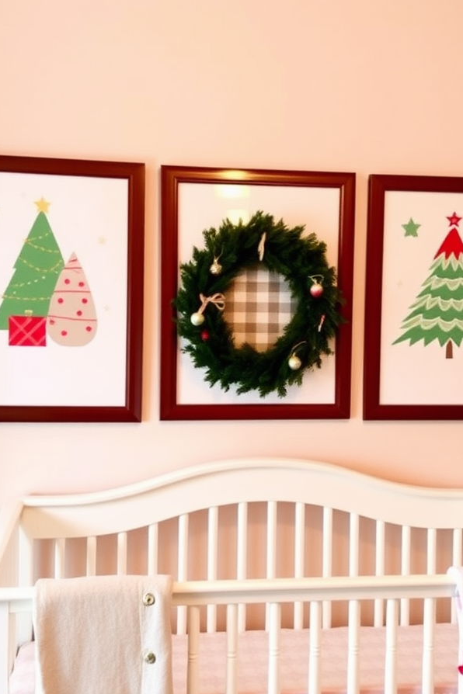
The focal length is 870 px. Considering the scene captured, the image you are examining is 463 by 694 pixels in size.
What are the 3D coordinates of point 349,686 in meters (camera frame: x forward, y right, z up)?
(1.82, 0.25, -0.72)

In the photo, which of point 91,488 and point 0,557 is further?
point 91,488

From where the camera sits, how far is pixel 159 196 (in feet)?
7.69

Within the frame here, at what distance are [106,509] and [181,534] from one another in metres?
0.21

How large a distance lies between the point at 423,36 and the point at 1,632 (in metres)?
1.84

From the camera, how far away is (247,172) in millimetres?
2332

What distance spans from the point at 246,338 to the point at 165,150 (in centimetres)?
54

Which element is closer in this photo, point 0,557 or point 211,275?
point 0,557

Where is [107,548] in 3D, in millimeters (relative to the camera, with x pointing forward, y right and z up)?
(2385, -334, -547)

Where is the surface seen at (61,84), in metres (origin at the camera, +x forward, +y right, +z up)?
(2.31, -0.44, 0.68)

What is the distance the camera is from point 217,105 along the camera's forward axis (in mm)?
2348

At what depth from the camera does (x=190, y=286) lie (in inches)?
90.5

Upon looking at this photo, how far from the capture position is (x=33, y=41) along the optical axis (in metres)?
2.30

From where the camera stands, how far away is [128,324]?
2342 mm

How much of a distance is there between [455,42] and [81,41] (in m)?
1.02

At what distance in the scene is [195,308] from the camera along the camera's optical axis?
7.57 feet

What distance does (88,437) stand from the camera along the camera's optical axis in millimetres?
2365

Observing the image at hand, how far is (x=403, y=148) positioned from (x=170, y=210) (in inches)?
26.4

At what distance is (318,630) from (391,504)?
64 centimetres

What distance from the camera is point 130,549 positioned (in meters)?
2.38

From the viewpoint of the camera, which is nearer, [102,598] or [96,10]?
[102,598]
